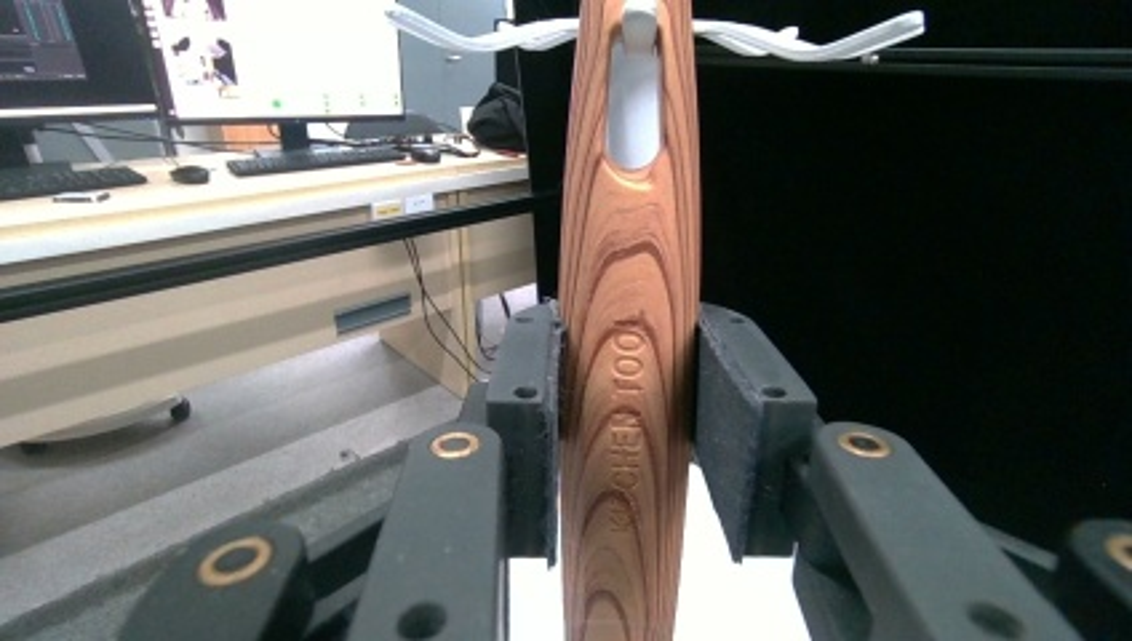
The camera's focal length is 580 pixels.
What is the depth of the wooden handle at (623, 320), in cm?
10.2
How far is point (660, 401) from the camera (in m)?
0.102
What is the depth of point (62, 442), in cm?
161.9
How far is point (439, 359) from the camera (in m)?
1.869
